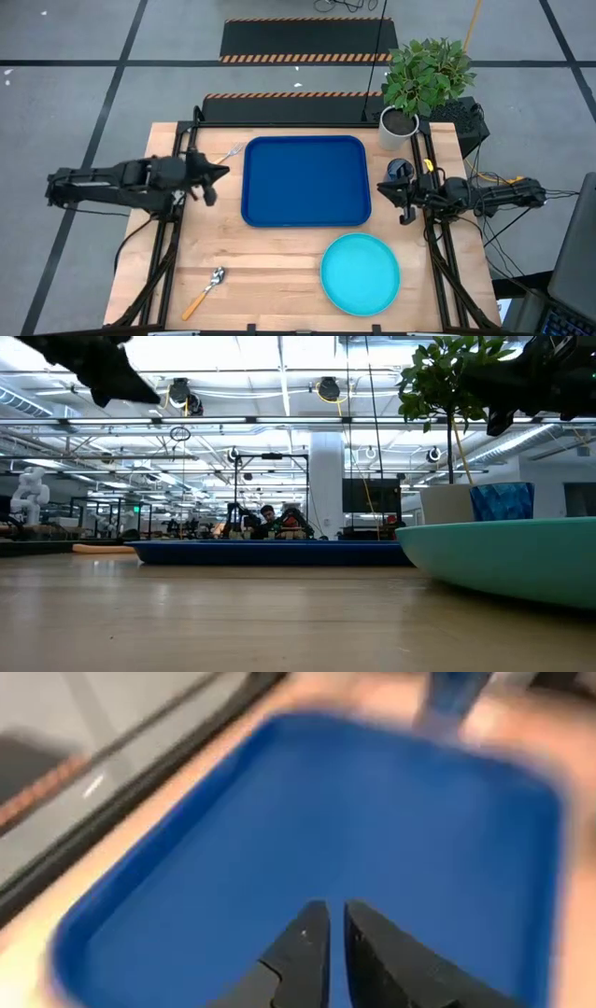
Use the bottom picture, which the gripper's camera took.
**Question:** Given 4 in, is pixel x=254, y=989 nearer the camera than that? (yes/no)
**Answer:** yes

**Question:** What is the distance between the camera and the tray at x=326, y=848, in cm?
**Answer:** The depth is 41.4 cm.

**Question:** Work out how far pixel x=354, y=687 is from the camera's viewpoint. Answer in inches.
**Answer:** Close to 23.5 in.

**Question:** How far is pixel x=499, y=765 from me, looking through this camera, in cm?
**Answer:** Estimated at 48.4 cm.

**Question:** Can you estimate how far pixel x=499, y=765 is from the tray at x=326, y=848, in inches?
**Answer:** Roughly 8.6 in in a straight line.

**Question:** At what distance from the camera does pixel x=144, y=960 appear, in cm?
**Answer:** The camera is 34.6 cm from pixel x=144, y=960.

